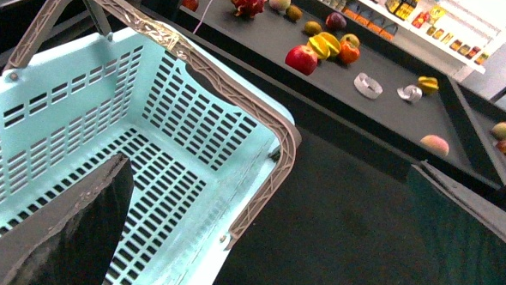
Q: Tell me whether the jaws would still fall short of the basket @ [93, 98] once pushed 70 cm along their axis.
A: no
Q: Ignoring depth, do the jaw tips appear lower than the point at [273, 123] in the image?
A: yes
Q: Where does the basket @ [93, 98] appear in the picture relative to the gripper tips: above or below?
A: above
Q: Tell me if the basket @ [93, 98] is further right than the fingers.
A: no
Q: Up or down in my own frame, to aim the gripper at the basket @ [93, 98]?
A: down
